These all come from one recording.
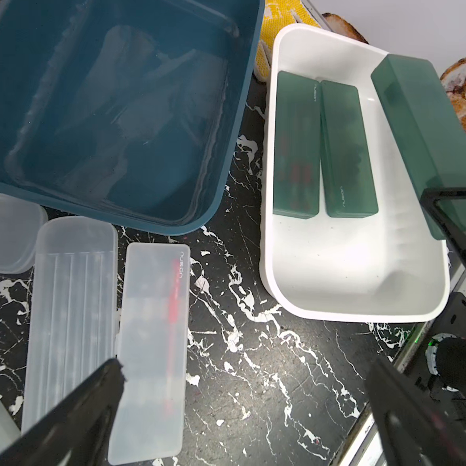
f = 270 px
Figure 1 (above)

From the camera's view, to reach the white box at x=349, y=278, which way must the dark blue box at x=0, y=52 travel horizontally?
Right

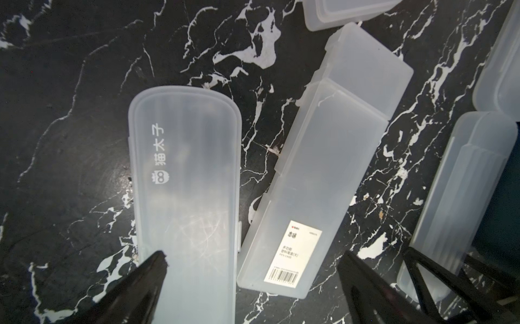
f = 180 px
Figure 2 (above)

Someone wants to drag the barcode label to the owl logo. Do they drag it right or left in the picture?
Left

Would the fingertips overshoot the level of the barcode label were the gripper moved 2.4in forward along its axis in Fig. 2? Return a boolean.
True

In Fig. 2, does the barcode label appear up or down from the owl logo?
Down

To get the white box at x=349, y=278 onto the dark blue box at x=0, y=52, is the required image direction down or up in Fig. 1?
Up

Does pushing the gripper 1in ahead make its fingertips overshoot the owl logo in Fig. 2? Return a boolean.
False

